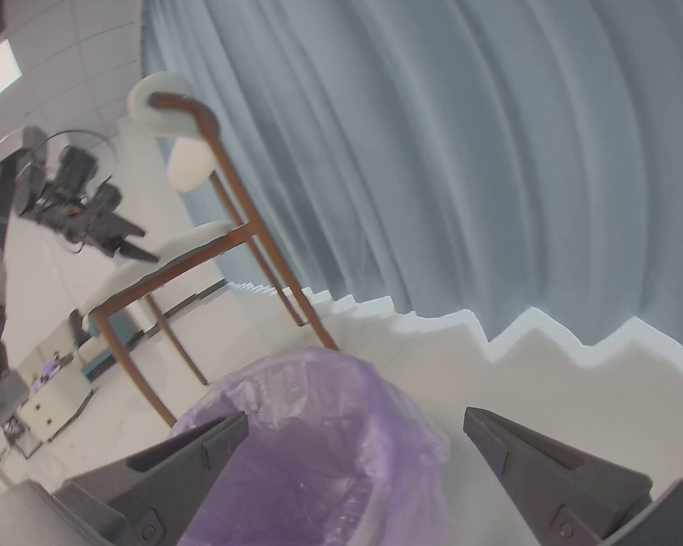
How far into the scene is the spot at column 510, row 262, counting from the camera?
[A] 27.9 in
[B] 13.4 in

B

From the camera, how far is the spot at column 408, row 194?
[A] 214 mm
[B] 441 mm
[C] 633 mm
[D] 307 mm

B

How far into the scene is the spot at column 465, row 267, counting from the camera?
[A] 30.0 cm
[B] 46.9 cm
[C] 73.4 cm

B

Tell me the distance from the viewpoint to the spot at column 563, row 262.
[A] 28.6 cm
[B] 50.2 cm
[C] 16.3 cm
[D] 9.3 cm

A

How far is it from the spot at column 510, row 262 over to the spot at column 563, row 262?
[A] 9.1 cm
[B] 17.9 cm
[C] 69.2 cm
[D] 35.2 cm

A

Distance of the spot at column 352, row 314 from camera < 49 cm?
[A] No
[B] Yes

A

